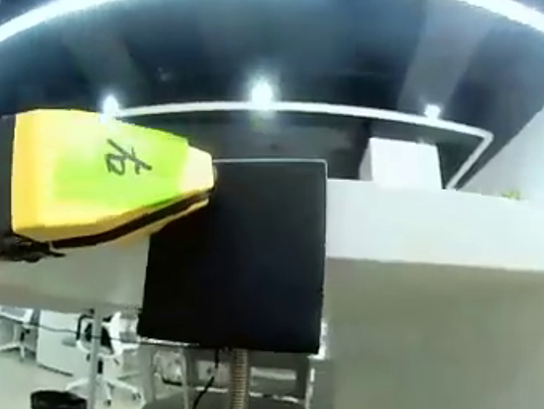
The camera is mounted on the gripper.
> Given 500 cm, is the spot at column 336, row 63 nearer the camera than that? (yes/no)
yes
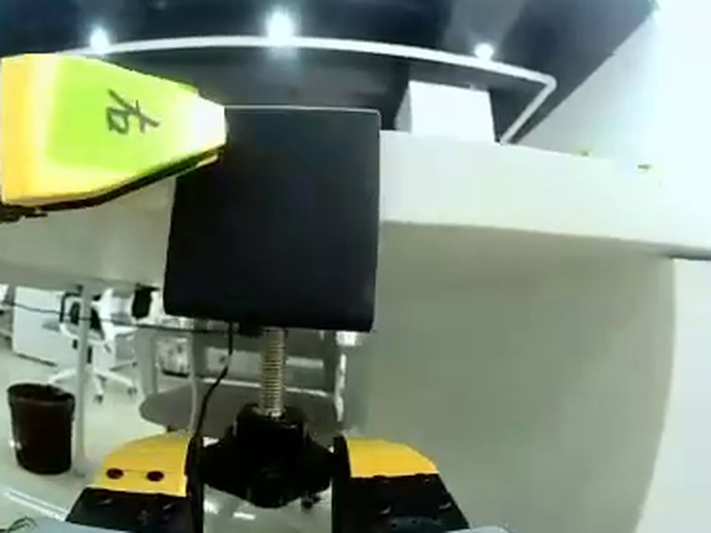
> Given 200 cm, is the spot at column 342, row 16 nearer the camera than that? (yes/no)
no
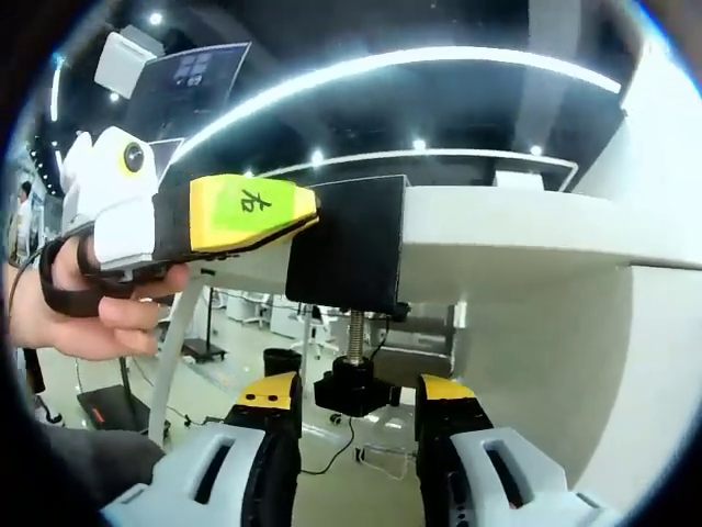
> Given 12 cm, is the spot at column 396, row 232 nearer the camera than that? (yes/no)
yes
